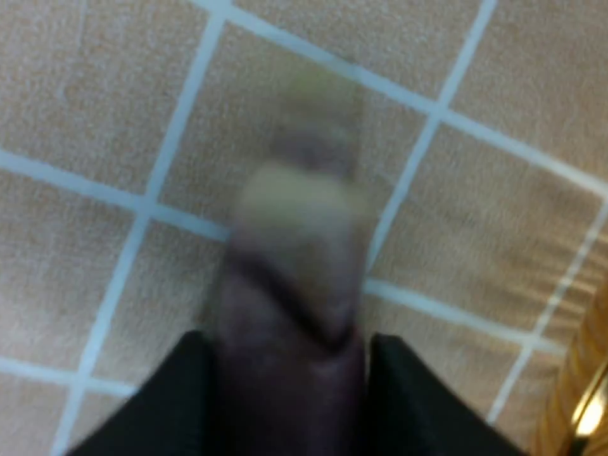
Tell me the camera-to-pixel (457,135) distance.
12.8 cm
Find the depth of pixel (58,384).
11.9 cm
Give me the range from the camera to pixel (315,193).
11.8 cm
